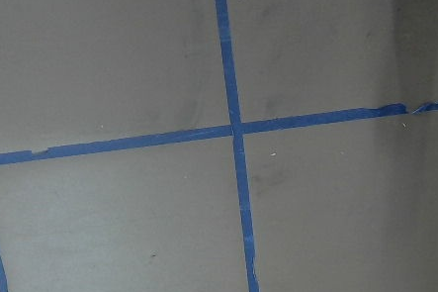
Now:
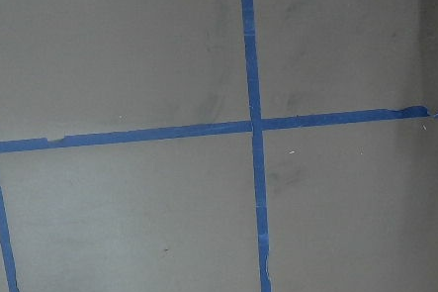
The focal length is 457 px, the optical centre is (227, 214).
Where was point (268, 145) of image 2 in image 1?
[249, 148]
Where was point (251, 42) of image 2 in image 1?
[227, 47]
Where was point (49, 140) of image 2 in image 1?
[33, 152]
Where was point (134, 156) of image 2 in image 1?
[118, 165]
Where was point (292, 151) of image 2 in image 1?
[273, 154]
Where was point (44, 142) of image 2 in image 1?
[29, 154]
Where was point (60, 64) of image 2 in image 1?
[41, 77]
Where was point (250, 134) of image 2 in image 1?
[231, 138]
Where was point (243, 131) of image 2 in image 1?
[224, 135]
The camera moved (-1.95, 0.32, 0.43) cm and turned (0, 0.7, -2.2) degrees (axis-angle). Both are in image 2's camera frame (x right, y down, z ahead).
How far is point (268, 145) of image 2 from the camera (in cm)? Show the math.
In image 1: (249, 148)
Lens distortion: small
Corrected for the turn = (249, 148) rotated by (0, -0.7, 2.2) degrees = (246, 149)
Parallax in x = 246 - 268 = -22 px
Pixels from centre = 246 - 227 = 19 px
Depth = (focal length × move right - pixels from centre × move ahead) / parallax = (457 × (-1.95) - 19 × 0.43) / (-22) = (-891.15 - 8.17) / (-22) = -899.32 / (-22) = 40.9 cm
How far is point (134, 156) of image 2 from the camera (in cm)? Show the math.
In image 1: (118, 165)
Lens distortion: small
Corrected for the turn = (118, 165) rotated by (0, -0.7, 2.2) degrees = (114, 161)
Parallax in x = 114 - 134 = -20 px
Pixels from centre = 114 - 227 = -113 px
Depth = (focal length × move right - pixels from centre × move ahead) / parallax = (457 × (-1.95) - (-113) × 0.43) / (-20) = (-891.15 - (-48.59)) / (-20) = -842.56 / (-20) = 42.1 cm
